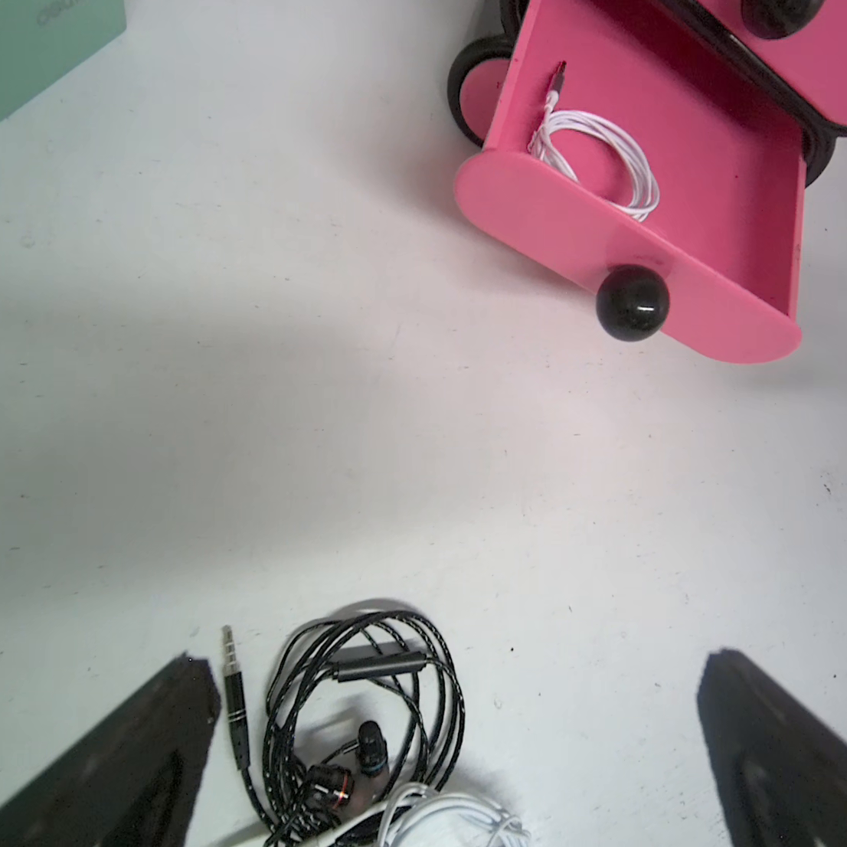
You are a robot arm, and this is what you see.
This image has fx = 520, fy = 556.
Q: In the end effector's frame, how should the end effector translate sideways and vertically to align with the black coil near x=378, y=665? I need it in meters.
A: Move the gripper 0.033 meters to the left and 0.096 meters down.
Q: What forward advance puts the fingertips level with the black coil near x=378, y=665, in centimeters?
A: 7.3 centimeters.
